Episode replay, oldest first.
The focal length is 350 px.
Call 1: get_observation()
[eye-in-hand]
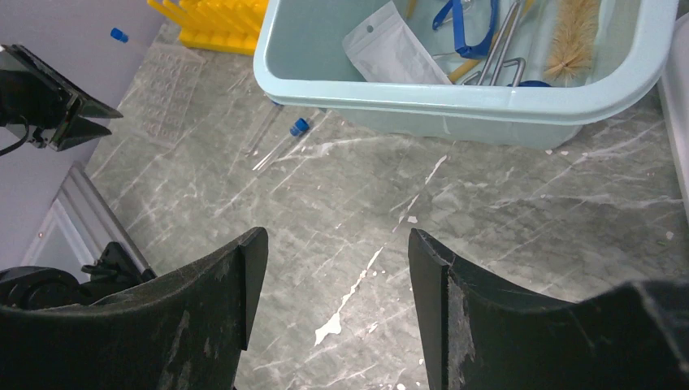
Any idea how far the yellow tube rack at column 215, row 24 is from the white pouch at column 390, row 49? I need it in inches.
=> 10.6 in
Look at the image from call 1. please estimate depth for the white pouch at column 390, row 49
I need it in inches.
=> 12.0 in
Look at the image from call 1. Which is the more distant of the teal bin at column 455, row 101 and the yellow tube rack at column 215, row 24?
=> the yellow tube rack
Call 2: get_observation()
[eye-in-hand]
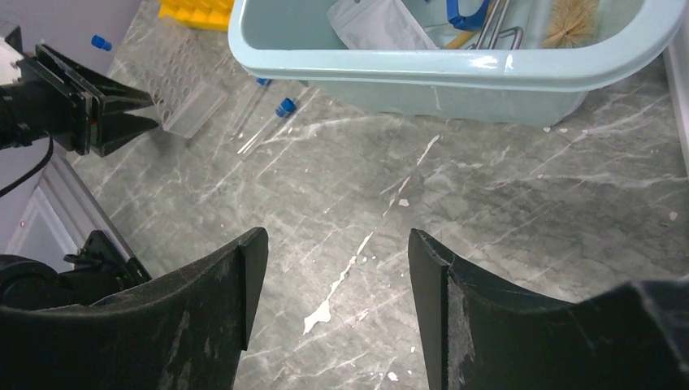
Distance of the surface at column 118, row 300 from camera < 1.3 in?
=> no
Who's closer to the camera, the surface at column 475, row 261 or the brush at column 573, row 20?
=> the brush at column 573, row 20
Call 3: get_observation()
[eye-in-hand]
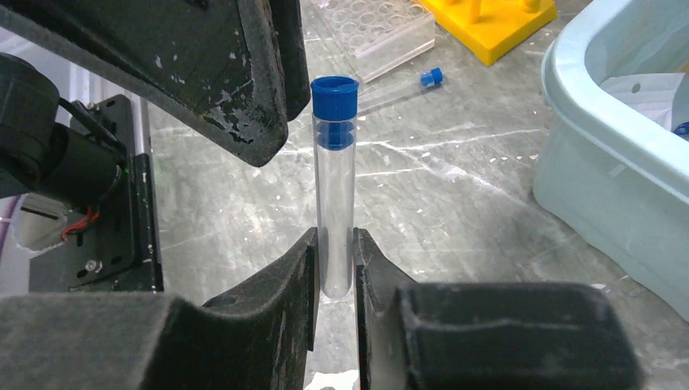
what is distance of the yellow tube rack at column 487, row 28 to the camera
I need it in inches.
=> 12.0 in
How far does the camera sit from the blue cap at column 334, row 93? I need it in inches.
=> 3.6 in
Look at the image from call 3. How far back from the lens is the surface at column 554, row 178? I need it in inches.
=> 8.1 in
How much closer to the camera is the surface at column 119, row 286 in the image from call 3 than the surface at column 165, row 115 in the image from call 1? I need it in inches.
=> 7.9 in
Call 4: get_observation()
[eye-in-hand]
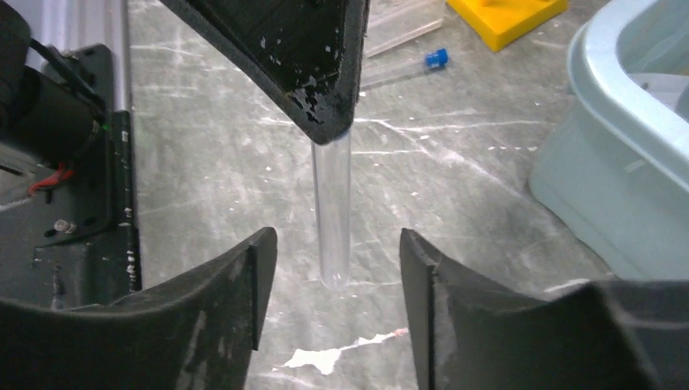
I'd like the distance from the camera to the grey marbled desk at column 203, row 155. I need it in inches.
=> 12.1 in
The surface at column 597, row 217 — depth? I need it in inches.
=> 7.9 in
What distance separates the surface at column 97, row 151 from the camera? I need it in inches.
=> 12.2 in
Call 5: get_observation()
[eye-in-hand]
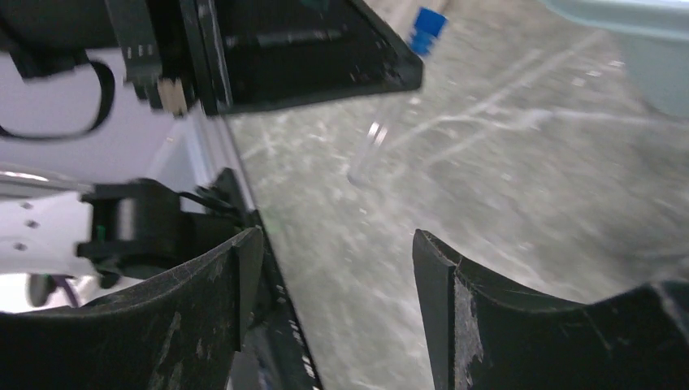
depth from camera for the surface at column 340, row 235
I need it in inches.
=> 12.6 in
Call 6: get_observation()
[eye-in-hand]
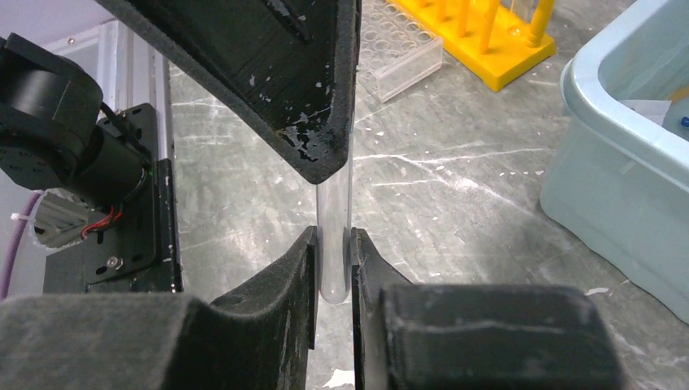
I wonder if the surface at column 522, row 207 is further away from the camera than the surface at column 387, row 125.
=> no
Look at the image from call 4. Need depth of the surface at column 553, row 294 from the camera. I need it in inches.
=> 9.3 in
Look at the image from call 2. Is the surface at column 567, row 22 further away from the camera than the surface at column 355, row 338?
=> no
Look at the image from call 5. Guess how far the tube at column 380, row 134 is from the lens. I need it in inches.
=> 12.2 in
